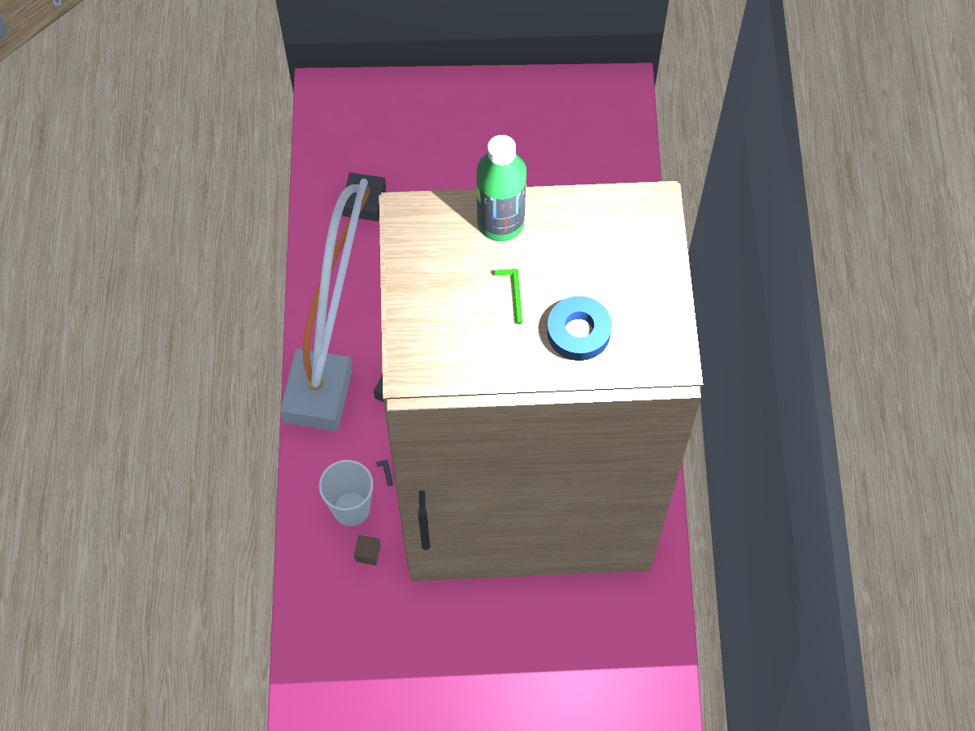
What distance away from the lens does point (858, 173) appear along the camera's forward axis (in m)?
3.381

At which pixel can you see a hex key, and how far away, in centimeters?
(386, 471), 234.6 centimeters

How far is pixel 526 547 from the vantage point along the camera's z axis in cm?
216.8

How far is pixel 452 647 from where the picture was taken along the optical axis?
2240 mm

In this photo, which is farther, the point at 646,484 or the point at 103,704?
the point at 103,704

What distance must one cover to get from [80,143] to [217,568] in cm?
102.0

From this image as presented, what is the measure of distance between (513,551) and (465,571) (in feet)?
0.335

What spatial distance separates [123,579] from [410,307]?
1433mm

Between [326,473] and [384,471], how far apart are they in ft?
0.406

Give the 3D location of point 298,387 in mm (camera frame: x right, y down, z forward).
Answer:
(-280, 32, 2361)

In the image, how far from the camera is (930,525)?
3043 millimetres

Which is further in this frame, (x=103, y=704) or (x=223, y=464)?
(x=223, y=464)

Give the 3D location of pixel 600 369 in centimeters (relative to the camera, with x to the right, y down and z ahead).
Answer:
(12.5, 0.5, 175.0)

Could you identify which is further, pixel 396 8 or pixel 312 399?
pixel 396 8

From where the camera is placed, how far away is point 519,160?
172.0 centimetres

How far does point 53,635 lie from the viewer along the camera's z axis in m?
2.952

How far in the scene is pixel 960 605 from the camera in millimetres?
2976

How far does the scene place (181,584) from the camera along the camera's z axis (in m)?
2.994
